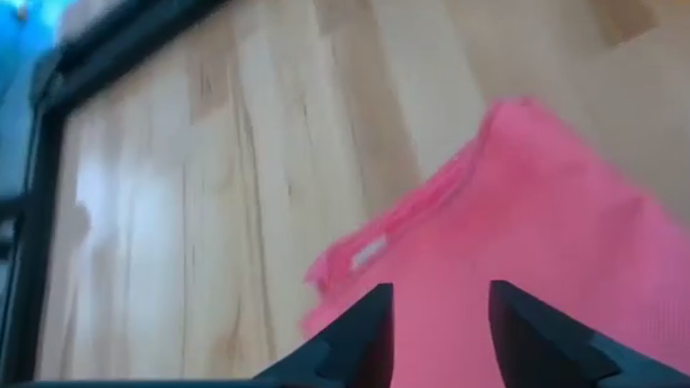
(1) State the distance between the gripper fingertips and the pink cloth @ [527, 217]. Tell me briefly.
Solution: 0.098 m in a straight line.
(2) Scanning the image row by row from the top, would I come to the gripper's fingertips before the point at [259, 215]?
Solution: No.
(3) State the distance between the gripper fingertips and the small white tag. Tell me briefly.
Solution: 0.117 m in a straight line.
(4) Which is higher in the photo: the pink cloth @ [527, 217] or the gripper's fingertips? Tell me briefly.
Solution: The pink cloth @ [527, 217] is higher in the photo.
